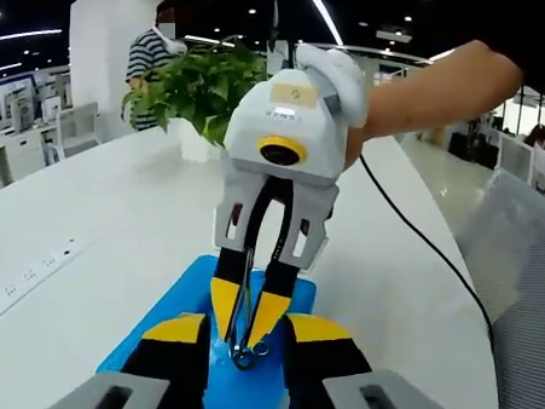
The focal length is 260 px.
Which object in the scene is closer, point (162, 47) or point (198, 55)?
point (198, 55)

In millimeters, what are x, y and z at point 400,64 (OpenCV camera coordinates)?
(3057, -3168, 4738)

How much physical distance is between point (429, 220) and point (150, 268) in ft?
1.626

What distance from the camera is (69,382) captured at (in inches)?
5.23

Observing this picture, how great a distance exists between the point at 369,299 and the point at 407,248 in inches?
5.55

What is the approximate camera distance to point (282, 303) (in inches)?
6.47

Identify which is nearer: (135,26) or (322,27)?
(135,26)

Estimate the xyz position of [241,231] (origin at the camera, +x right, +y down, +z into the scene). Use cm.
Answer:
(-2.2, 1.9, 17.8)

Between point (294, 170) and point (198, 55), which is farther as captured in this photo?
point (198, 55)

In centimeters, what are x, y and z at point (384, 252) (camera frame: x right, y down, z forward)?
(17.0, 7.1, 35.4)

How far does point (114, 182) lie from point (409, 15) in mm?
5245

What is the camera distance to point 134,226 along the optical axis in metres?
0.378

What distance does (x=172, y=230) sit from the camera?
0.380m

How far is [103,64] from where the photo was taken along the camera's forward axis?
6.906 ft

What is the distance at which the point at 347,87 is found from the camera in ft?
0.418

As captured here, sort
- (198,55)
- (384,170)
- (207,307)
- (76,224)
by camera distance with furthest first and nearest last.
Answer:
(384,170)
(198,55)
(76,224)
(207,307)

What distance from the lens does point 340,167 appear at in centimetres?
15.3

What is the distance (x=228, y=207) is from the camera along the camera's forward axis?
183 millimetres

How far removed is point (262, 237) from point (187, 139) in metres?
0.415

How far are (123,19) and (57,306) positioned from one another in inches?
130.60

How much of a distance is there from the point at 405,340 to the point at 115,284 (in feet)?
1.118

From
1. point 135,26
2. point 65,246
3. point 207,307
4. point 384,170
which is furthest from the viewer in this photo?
point 135,26

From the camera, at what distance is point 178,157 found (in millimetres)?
714
